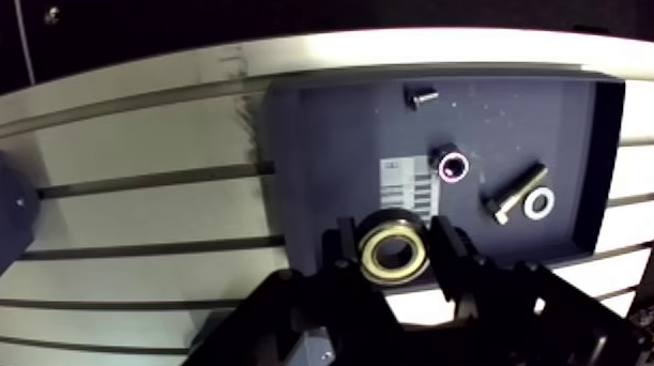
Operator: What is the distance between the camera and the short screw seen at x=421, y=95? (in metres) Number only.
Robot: 0.210
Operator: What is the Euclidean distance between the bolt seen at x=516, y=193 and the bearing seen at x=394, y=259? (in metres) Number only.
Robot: 0.106
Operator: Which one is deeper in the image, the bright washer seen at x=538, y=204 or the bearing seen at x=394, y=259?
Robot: bright washer
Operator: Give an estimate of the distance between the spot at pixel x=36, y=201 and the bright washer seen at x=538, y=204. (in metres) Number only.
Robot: 0.345
